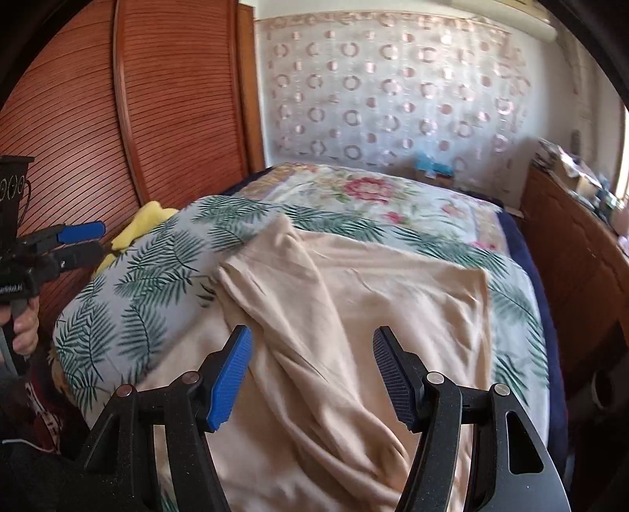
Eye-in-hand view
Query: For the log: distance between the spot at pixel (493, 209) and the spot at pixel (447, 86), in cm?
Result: About 101.7 cm apart.
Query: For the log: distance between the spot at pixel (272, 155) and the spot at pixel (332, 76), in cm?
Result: About 97.1 cm apart.
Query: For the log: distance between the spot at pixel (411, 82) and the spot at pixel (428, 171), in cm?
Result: About 72.0 cm apart.
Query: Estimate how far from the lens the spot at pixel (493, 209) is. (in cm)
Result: It's 108.7 cm away.
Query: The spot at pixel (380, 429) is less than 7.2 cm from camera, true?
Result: No.
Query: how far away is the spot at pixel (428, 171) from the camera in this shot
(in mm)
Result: The spot at pixel (428, 171) sits about 1594 mm away.
